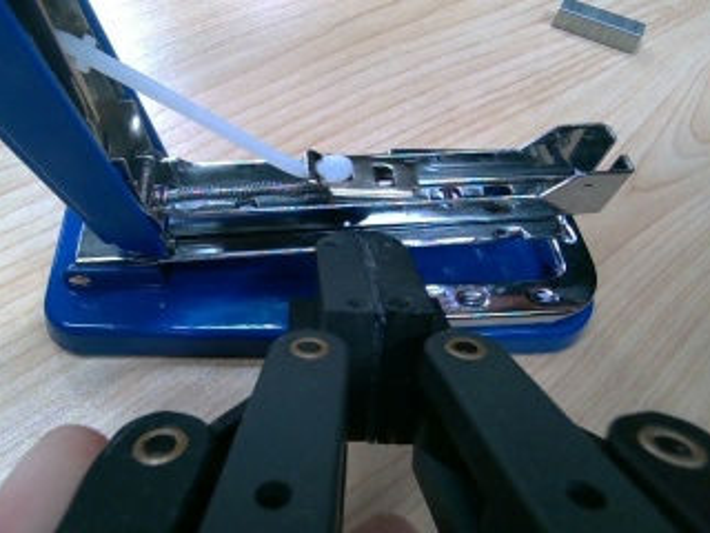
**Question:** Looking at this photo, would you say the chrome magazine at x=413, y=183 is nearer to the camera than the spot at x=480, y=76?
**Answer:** Yes.

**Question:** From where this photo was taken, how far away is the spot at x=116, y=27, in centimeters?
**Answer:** 17.8

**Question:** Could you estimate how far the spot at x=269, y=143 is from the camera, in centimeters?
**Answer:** 15.5

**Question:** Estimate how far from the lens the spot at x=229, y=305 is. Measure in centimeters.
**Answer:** 10.8

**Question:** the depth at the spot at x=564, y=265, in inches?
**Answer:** 4.9

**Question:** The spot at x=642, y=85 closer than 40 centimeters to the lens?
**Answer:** Yes.

